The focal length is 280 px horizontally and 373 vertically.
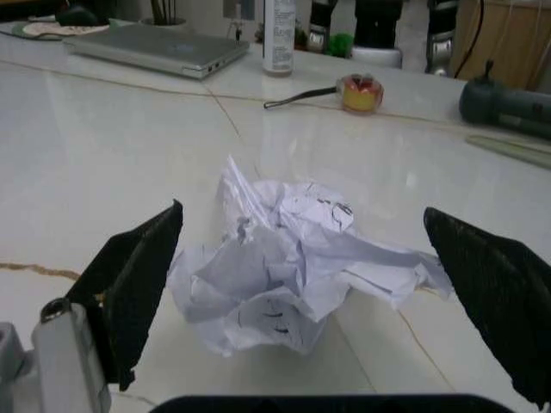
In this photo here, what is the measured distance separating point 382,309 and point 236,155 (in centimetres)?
18.0

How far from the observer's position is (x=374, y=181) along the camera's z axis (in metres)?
0.268

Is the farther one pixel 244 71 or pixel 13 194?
pixel 244 71

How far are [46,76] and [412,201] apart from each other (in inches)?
20.54

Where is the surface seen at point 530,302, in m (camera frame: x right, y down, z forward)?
(0.069, 0.019, 0.074)

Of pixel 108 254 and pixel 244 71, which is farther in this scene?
pixel 244 71

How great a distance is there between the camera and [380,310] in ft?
0.564

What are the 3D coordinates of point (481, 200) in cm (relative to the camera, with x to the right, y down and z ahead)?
(19.4, -0.4, 25.7)

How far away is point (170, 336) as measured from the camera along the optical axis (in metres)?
0.153

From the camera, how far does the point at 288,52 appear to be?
0.460 m

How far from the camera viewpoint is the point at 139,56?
17.83 inches

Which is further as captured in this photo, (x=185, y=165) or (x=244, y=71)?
(x=244, y=71)

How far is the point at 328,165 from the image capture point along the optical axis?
0.936ft

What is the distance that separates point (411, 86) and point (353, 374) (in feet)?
1.467

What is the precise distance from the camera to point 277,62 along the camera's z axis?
46.1 centimetres

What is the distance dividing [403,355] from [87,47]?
58.5 cm

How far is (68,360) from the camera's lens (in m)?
0.059
